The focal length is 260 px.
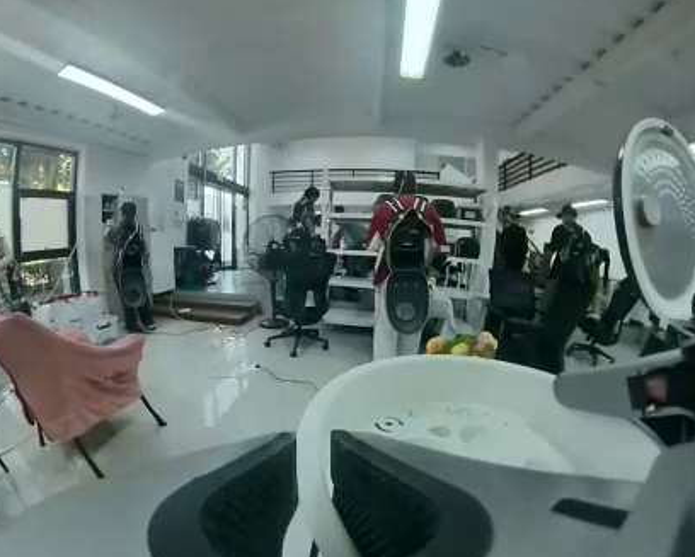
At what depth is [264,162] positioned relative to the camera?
5489mm

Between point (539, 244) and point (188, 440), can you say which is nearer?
point (188, 440)

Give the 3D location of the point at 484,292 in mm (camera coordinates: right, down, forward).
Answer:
(1716, 140, 3079)

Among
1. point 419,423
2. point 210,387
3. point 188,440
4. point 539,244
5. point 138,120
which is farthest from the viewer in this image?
point 539,244

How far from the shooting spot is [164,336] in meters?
2.485

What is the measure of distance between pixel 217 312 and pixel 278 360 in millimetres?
1520

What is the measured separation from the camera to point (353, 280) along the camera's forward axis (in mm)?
3256

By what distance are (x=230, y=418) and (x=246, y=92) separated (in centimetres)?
332.5

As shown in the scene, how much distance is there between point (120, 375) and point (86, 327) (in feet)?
6.514

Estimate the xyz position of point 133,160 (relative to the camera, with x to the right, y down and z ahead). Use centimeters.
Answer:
(-332.1, -201.5, 316.0)

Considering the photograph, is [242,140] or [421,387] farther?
[242,140]

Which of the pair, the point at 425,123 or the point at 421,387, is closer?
the point at 421,387

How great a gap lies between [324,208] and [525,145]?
3011mm

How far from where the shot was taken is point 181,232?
431.1cm

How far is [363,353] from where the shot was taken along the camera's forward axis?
252.9 centimetres

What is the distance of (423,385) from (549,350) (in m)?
1.809

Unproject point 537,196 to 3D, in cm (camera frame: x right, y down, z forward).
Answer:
(442.4, -197.5, 535.4)

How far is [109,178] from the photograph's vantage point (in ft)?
9.102

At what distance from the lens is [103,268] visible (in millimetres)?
2561

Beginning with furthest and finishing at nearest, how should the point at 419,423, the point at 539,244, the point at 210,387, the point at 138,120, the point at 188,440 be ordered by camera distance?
the point at 539,244 → the point at 138,120 → the point at 210,387 → the point at 188,440 → the point at 419,423

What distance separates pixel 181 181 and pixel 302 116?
2741 mm

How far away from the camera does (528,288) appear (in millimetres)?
2263

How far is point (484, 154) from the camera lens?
3214 millimetres
